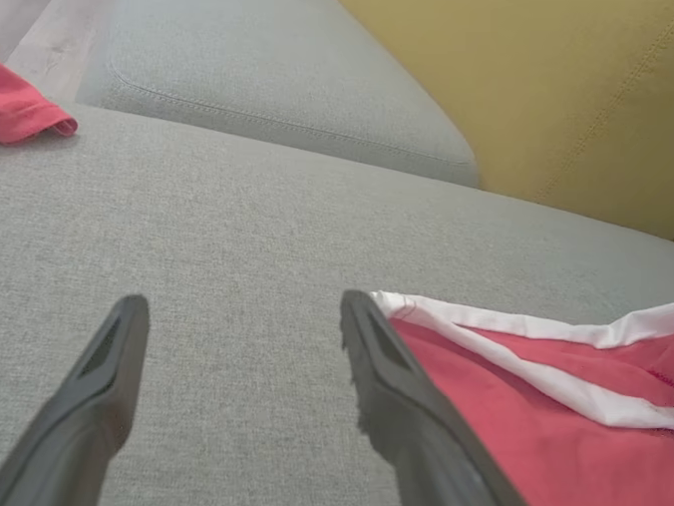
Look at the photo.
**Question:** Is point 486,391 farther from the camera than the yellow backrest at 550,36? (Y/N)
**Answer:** N

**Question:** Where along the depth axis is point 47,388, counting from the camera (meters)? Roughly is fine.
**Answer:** 0.18 meters

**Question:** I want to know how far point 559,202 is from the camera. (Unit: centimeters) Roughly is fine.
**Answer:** 74 centimeters

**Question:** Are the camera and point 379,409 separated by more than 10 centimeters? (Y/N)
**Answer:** N

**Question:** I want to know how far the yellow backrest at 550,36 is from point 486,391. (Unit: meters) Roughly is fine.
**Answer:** 0.65 meters

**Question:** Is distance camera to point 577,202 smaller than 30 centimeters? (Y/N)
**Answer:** N

